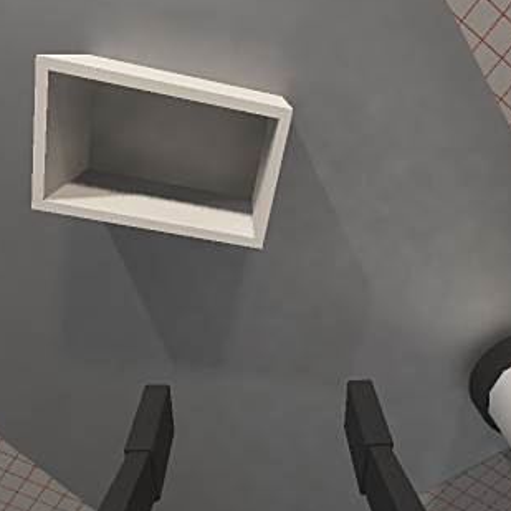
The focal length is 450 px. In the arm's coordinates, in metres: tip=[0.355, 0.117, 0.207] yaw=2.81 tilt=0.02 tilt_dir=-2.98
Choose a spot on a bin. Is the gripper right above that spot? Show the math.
Bin: at (156, 149)
Going straight down, the gripper lands at: (253, 234)
Gap right in the picture ≈ -0.058 m
Gap up in the picture ≈ 0.059 m
Picture right, in the arm's axes = (cos(yaw), sin(yaw)) = (cos(2.81), sin(2.81)) = (-0.946, 0.326)
Picture up, in the arm's axes = (-sin(yaw), cos(yaw)) = (-0.326, -0.946)
Move = gap right · picture right + gap up · picture up = -0.058 · (-0.946, 0.326) + 0.059 · (-0.326, -0.946) = (0.036, -0.075) m
New position = tip + move = (0.355, 0.117) + (0.036, -0.075) = (0.391, 0.042) m
Length of the move = √(0.036² + (-0.075)²) = 0.083 m
Lined up (within 0.02 m)? 0.083 ≥ 0.02, so no
